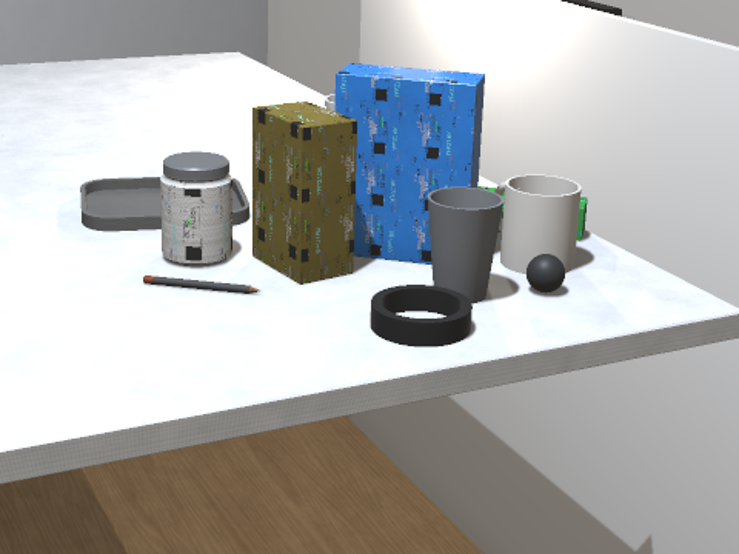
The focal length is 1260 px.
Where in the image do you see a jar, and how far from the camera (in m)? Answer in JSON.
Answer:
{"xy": [196, 208], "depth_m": 1.292}

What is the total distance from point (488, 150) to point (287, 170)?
95.8cm

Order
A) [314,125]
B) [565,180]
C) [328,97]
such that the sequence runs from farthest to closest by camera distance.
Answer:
[328,97] > [565,180] > [314,125]

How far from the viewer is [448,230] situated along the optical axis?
1.21m

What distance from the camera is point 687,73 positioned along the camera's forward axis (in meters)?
1.68

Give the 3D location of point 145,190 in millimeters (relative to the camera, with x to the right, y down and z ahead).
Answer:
(-278, -108, 1560)

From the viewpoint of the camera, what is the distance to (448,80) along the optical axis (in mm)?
1285

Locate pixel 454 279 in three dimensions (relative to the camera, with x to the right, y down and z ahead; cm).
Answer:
(8.4, 0.2, 123.5)

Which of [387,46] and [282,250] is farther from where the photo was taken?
[387,46]

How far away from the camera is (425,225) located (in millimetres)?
1335

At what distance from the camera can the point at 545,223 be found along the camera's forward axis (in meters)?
1.31

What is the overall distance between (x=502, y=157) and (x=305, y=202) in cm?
93.4

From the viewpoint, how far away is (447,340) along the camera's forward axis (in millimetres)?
1150

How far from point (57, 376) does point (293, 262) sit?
11.93 inches

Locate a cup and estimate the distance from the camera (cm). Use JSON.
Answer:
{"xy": [464, 239], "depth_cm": 121.4}

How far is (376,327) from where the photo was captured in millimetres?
1166

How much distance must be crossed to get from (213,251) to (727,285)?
732mm

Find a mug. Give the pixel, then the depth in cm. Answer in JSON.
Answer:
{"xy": [539, 220], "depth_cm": 130.7}

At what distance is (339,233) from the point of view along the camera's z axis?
4.229 ft

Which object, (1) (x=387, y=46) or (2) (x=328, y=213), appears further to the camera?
(1) (x=387, y=46)
